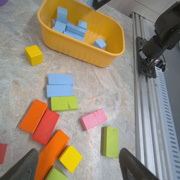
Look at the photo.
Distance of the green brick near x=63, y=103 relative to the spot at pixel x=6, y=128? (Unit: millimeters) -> 111mm
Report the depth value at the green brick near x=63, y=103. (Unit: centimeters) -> 21.2cm
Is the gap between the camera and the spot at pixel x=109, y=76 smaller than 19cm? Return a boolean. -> False
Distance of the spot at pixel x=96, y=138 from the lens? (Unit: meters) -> 0.224m
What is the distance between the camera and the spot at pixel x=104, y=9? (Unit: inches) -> 19.0in
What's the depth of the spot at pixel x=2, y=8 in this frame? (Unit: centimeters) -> 27.2cm
